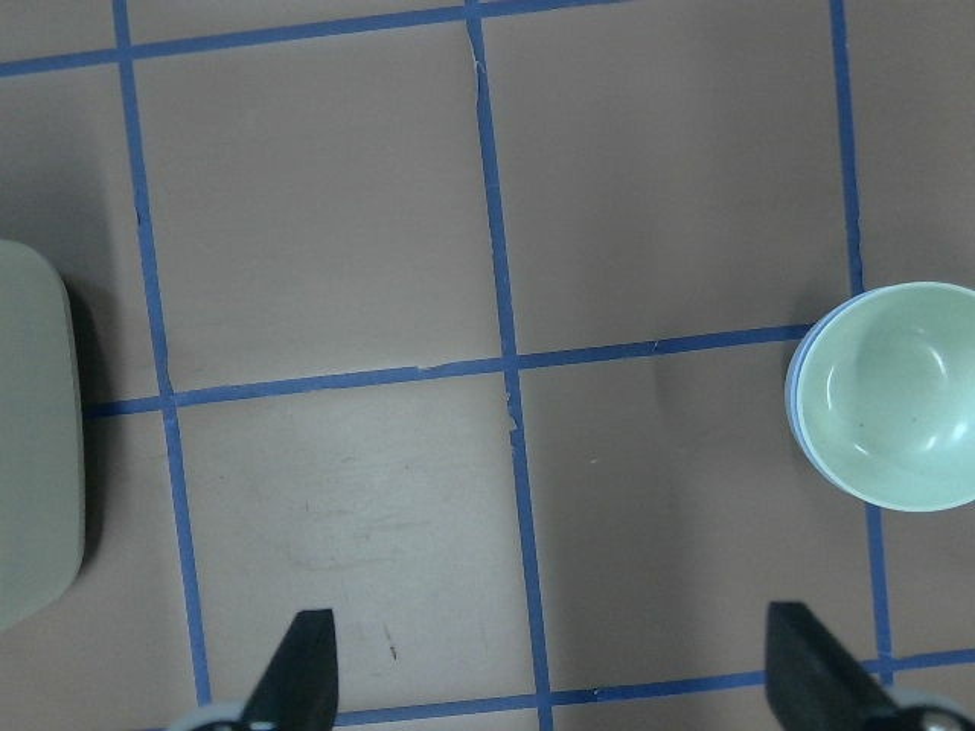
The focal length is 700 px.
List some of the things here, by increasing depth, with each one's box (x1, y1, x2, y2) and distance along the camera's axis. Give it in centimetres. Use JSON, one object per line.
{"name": "pale green plastic container", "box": [0, 241, 84, 630], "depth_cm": 44.4}
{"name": "light green bowl", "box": [786, 282, 975, 512], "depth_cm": 48.4}

